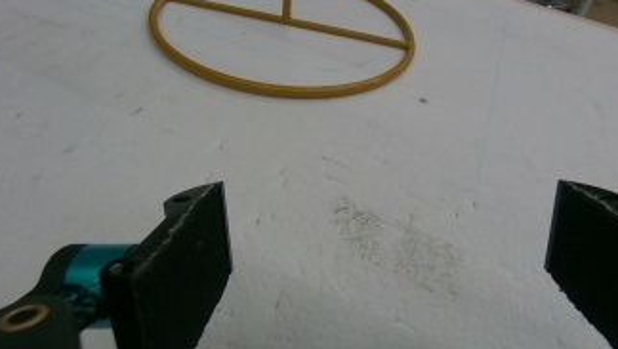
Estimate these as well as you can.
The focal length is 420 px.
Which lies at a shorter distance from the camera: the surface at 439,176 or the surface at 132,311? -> The surface at 132,311.
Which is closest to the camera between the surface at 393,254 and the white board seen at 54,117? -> The surface at 393,254.
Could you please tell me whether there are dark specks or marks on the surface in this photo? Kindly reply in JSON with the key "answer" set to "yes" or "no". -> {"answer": "yes"}
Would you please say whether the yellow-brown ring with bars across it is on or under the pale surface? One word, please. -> On
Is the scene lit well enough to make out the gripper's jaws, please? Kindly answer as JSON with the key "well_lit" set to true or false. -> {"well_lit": true}
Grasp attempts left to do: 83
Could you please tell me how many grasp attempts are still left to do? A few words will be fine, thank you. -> 83 grasp attempts
